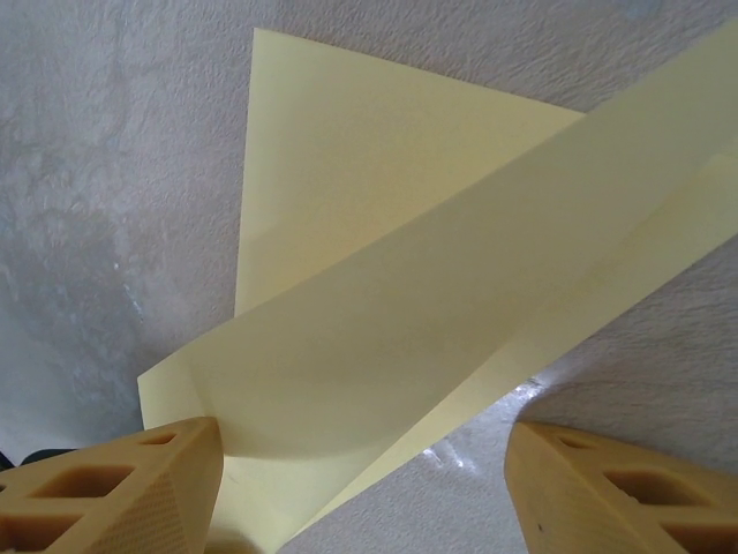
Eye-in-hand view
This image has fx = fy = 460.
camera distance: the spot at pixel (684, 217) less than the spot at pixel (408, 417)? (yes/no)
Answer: Yes
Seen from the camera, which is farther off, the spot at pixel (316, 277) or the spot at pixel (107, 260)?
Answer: spot at pixel (107, 260)
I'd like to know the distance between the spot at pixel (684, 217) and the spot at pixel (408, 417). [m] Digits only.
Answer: 0.059
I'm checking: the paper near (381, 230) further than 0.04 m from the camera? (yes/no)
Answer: Yes
